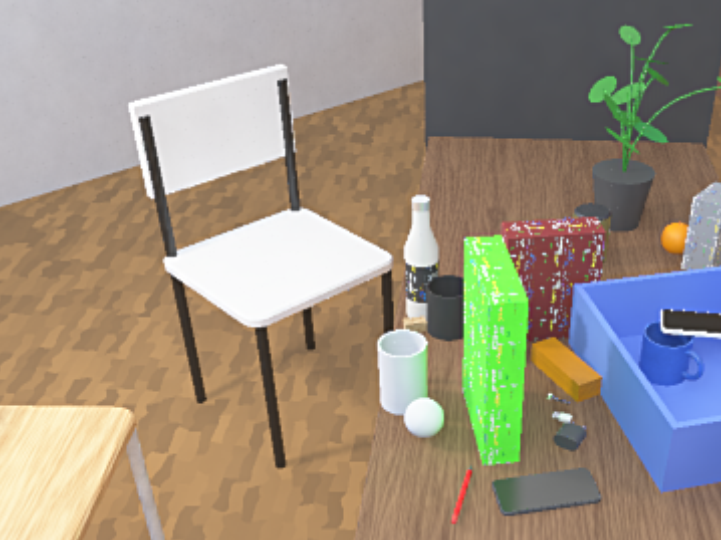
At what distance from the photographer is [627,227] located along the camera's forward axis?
6.391 ft

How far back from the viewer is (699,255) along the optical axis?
5.781ft

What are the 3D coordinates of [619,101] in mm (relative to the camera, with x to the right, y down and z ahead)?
(552, -357, 1934)

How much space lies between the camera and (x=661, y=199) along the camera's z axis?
6.837 ft

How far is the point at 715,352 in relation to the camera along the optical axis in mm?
1540

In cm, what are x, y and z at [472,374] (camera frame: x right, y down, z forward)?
(17.2, 15.7, 136.5)

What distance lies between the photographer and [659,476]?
49.25 inches

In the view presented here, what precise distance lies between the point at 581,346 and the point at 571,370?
81mm

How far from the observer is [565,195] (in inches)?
83.57

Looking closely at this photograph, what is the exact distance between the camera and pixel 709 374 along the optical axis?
1.485m

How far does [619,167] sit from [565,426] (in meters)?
0.792

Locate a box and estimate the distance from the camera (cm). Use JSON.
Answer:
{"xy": [553, 267], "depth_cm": 153.6}

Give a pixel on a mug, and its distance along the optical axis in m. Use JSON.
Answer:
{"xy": [444, 310], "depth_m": 1.592}

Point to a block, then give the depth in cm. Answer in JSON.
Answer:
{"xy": [567, 370], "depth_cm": 146.6}

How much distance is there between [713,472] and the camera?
49.17 inches
